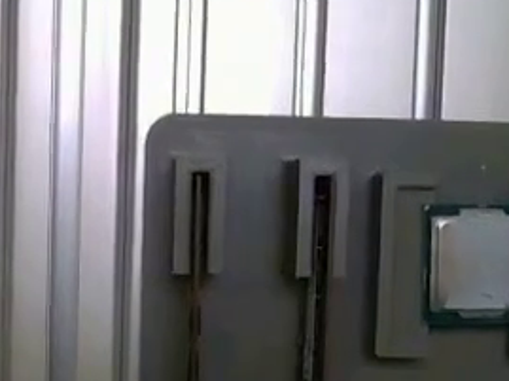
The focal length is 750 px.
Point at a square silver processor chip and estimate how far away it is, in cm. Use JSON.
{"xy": [481, 245], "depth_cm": 22.8}
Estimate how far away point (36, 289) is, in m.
0.248
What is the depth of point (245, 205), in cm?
23.8
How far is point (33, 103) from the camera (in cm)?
24.4
